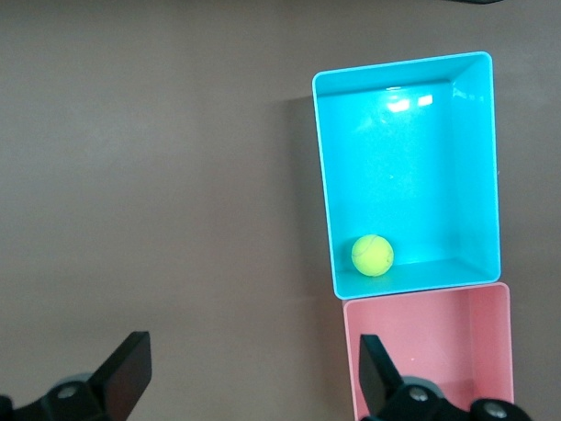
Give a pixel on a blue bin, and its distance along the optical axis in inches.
[403, 68], 19.2 inches
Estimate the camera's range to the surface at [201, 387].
about 25.1 inches
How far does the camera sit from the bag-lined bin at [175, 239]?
not in frame
